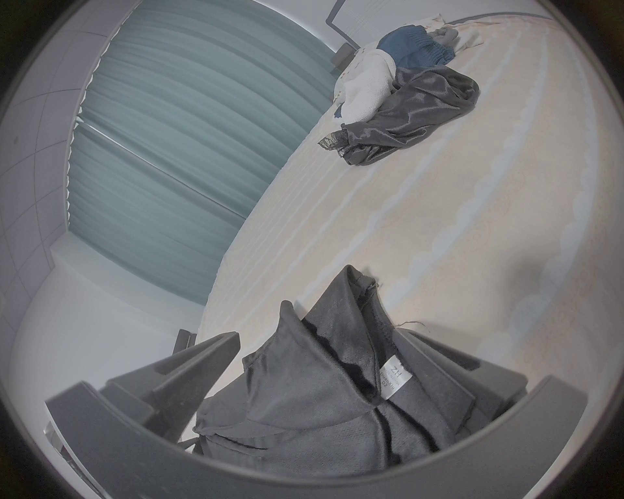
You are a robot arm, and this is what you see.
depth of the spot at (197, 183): 129.2cm.
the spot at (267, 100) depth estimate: 104.9cm.
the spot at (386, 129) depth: 19.0cm.
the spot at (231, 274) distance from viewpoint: 71.6cm.
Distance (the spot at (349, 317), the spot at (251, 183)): 155.5cm.
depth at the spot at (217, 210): 147.8cm.
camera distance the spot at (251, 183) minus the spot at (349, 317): 129.1cm.
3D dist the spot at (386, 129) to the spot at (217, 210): 165.2cm.
